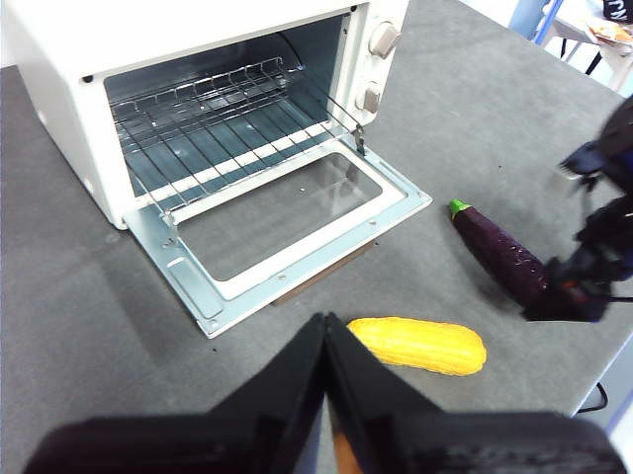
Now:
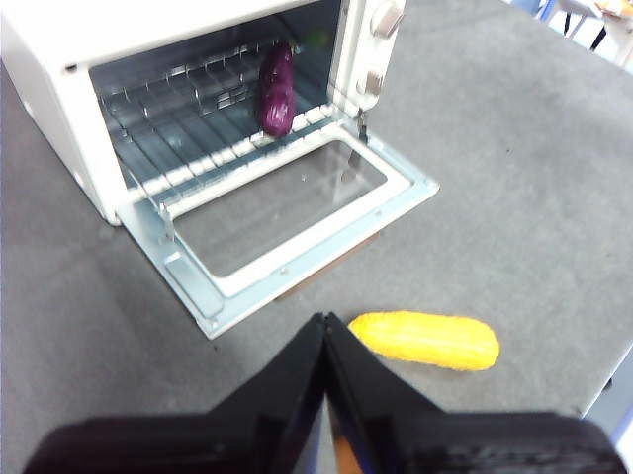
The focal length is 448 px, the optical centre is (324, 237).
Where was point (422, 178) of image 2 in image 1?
[416, 191]
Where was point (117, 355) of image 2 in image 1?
[120, 354]
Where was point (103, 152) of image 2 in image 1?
[113, 160]
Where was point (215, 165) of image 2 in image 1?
[219, 174]
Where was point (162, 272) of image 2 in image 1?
[166, 274]
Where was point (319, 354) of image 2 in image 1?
on the gripper
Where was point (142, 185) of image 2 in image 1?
[149, 191]
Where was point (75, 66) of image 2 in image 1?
[92, 77]
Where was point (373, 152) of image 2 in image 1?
[370, 165]
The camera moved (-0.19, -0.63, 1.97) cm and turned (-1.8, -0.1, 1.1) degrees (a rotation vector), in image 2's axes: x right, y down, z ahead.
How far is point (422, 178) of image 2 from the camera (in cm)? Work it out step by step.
Match in image 1: (416, 191)
Lens distortion: small
With the camera's turn undone = (416, 191) rotated by (1.8, 0.1, -1.1) degrees = (416, 175)
Disparity in x = 416 - 422 = -6 px, too small to triangulate
Estimated depth: about 49.2 cm
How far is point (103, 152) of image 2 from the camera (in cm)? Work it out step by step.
Match in image 1: (113, 160)
Lens distortion: small
With the camera's turn undone = (113, 160) rotated by (1.8, 0.1, -1.1) degrees = (111, 150)
Disparity in x = 111 - 103 = 8 px, too small to triangulate
Estimated depth: about 36.7 cm
